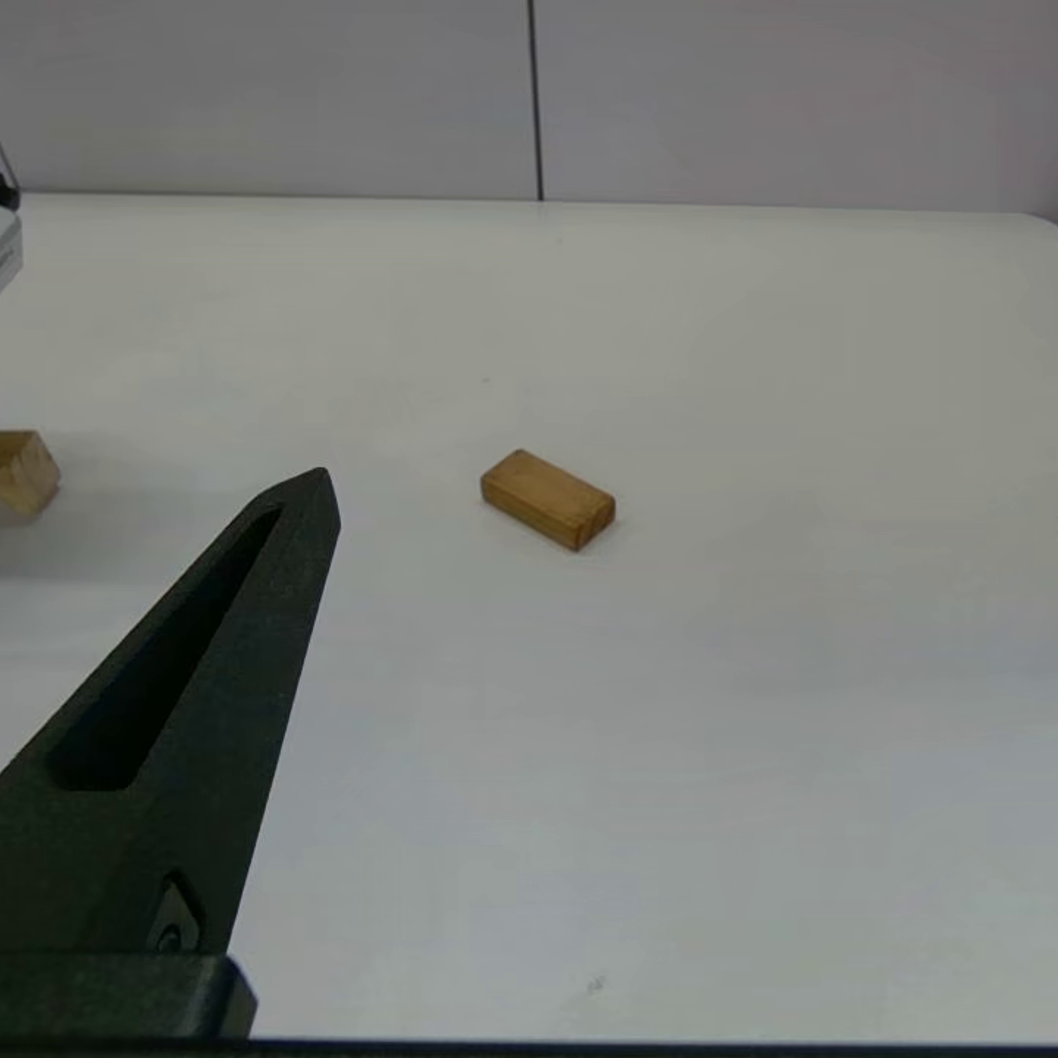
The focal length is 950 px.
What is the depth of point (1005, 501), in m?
0.457
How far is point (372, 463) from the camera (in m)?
0.478
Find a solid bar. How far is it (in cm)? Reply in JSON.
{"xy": [548, 497], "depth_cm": 43.0}
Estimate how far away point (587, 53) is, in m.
0.608
